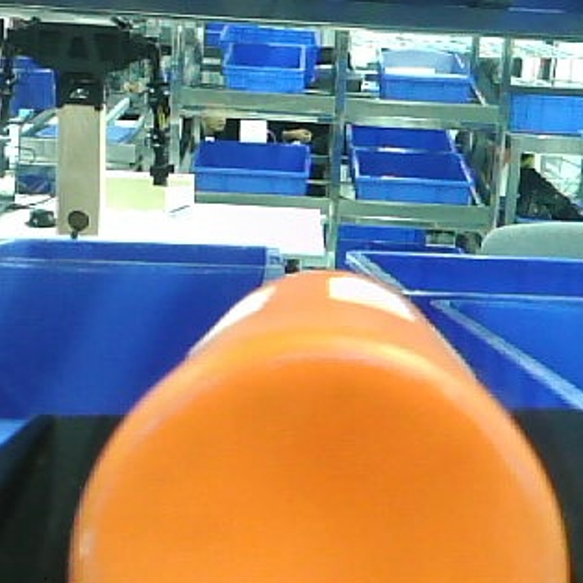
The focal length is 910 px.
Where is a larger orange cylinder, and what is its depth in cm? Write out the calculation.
Location: (319, 515)
Edges: (87, 483), (548, 483)
Size in the image = 548 − 87 = 461 px
Physical size ≈ 4.2 cm
Depth = focal length × physical size / size in the image = 910 × 4.2 / 461 = 8.3 cm
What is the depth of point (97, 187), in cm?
189.6
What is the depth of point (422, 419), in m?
0.081
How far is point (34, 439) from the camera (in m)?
0.110
